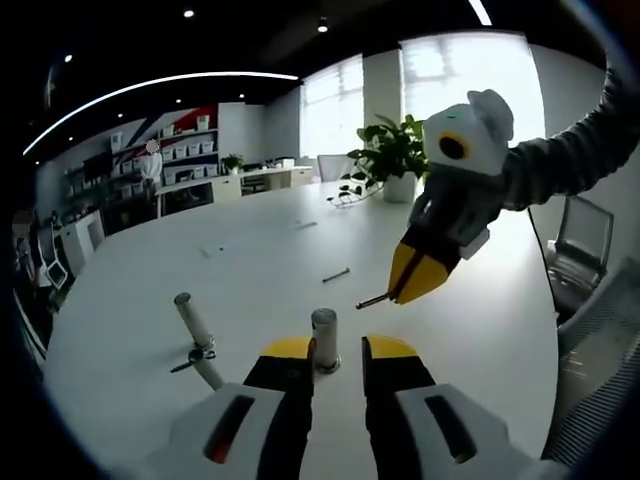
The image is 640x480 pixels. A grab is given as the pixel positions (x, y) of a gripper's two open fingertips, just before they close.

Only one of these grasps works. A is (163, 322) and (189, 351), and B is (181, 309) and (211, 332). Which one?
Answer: B

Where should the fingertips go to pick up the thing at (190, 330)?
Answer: [[176, 329], [209, 313]]

